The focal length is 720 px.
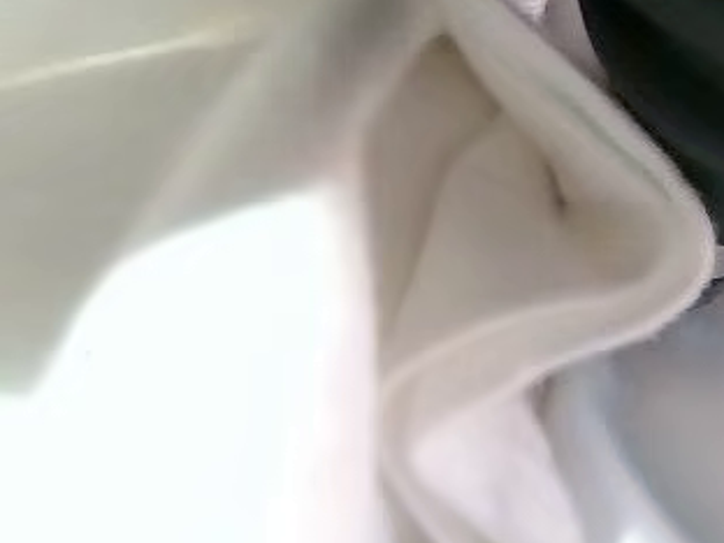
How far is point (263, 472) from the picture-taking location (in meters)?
0.088

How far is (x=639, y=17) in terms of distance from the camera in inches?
2.37

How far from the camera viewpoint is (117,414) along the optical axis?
0.094 m

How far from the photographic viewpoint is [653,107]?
0.201ft

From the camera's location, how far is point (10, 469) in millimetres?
97

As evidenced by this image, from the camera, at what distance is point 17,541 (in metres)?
0.094
